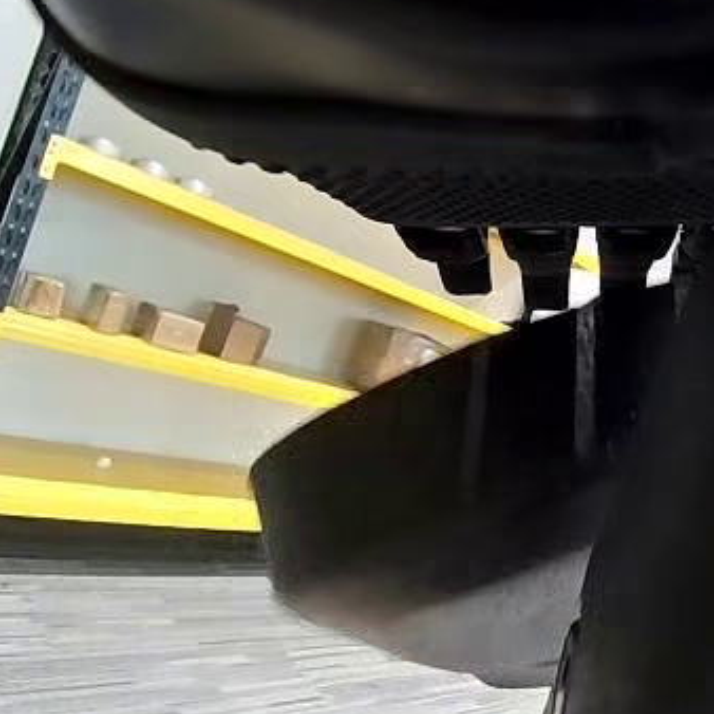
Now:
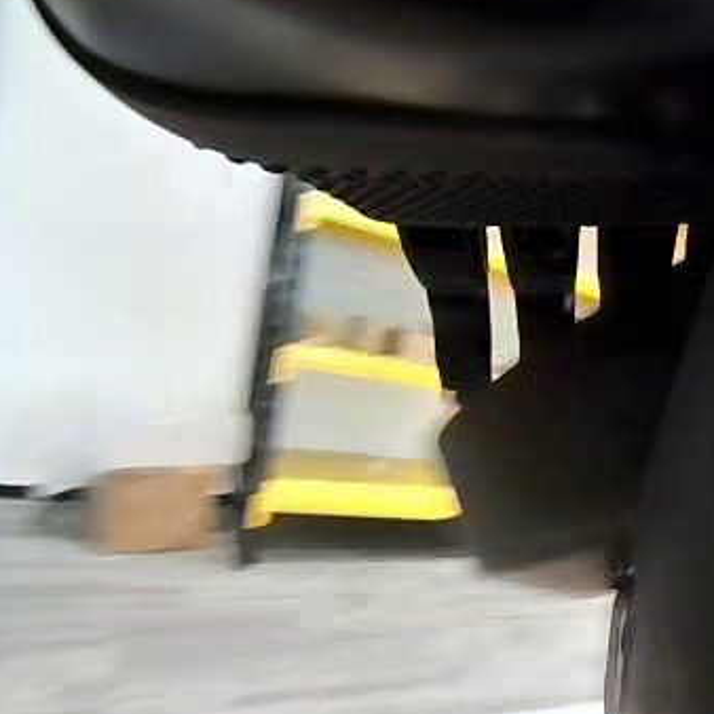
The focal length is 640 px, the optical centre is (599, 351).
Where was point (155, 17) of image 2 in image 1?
on the gripper
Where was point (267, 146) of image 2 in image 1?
on the gripper
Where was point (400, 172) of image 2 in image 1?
on the gripper
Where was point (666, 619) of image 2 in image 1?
on the gripper
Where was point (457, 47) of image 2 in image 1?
on the gripper
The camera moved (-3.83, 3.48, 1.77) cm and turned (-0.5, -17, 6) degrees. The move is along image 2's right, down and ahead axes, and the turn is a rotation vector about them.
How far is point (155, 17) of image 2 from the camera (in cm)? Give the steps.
Match in image 1: it moves with the camera, so can't triangulate
Depth by eye ≈ 5.4 cm
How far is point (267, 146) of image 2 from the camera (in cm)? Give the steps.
Match in image 1: it moves with the camera, so can't triangulate
Depth by eye ≈ 6.6 cm
